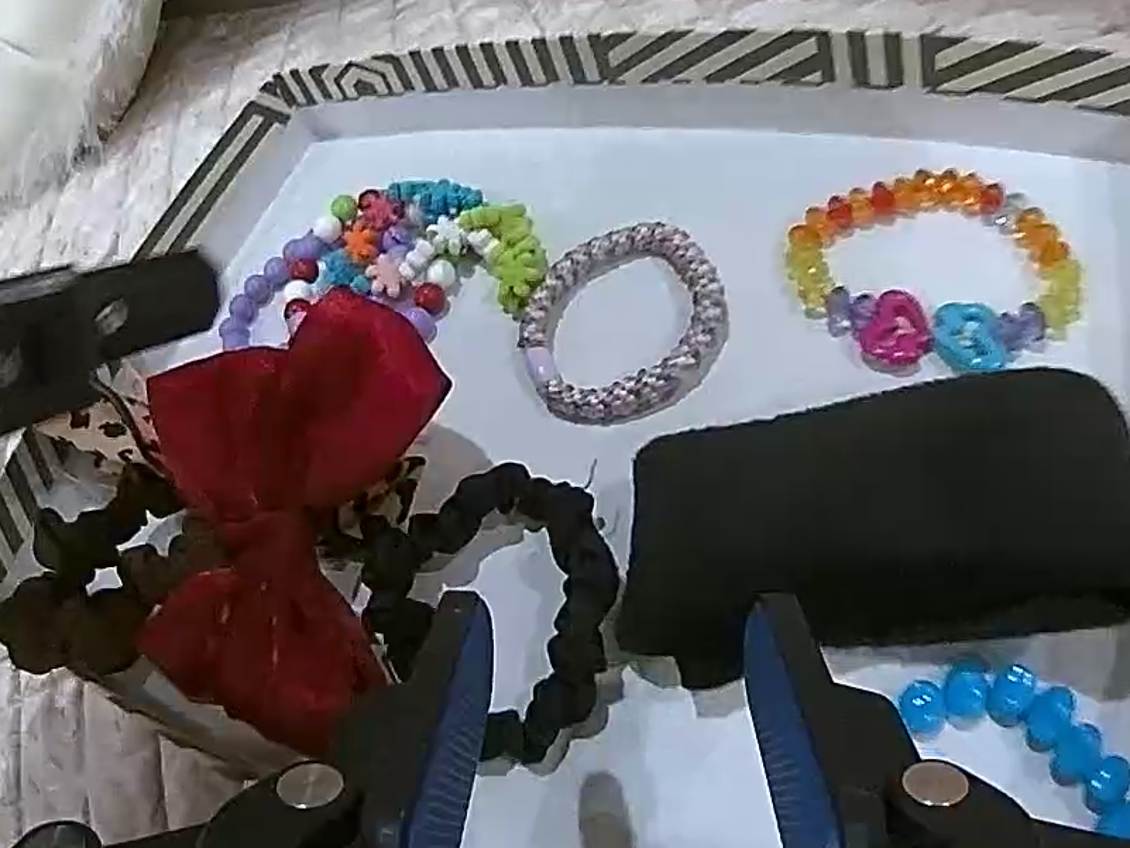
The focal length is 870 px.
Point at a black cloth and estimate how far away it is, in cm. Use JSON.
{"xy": [945, 508], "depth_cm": 14.6}
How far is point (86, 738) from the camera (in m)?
0.212
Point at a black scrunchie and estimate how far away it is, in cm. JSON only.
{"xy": [397, 553], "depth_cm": 19.6}
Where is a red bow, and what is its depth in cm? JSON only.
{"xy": [271, 439], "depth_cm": 19.3}
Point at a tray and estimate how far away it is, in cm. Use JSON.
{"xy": [639, 840], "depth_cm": 15.9}
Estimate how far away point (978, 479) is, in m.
0.145
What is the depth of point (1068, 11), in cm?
26.2
